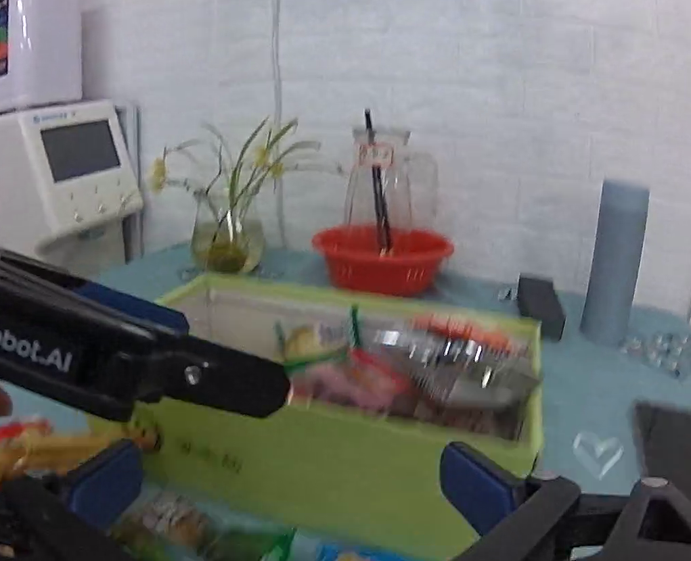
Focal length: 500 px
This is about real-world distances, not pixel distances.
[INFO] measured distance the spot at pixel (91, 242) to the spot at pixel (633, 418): 33.8 inches
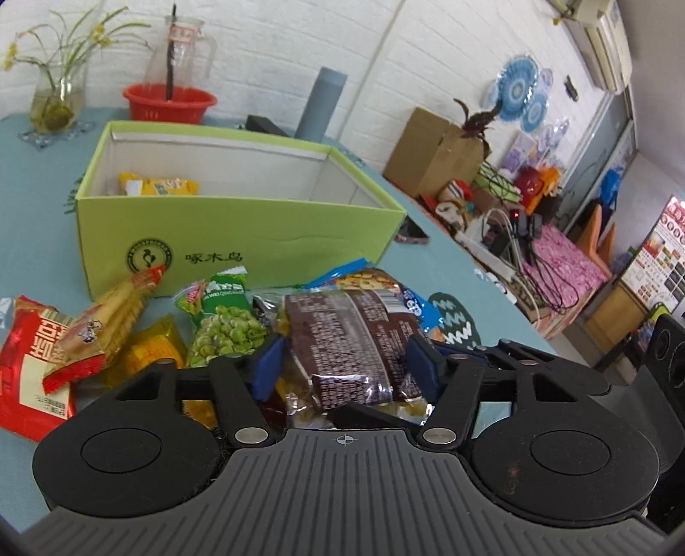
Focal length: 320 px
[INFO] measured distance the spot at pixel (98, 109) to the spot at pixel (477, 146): 40.5 inches
